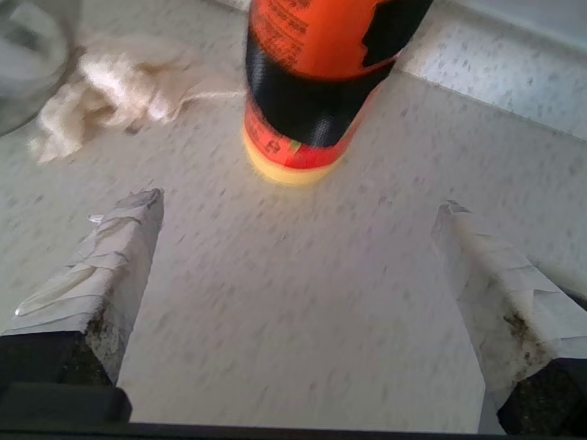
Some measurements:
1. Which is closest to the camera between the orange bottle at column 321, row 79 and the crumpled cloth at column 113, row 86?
orange bottle
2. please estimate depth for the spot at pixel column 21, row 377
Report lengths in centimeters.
6.2
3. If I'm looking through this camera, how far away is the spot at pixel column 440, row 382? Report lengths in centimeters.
19.9
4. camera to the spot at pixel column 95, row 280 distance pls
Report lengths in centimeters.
8.4
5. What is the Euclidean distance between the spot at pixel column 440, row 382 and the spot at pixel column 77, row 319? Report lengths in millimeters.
179
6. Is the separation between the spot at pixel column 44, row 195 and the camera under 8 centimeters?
no
